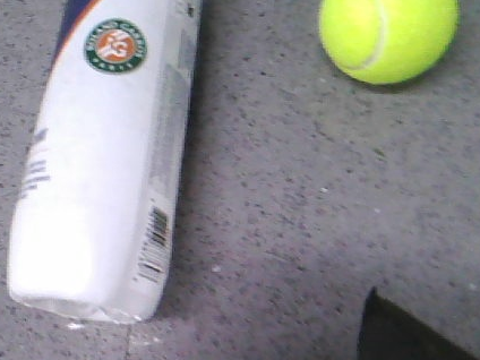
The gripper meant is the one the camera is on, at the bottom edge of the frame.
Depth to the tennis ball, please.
0.263 meters

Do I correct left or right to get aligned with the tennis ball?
Right

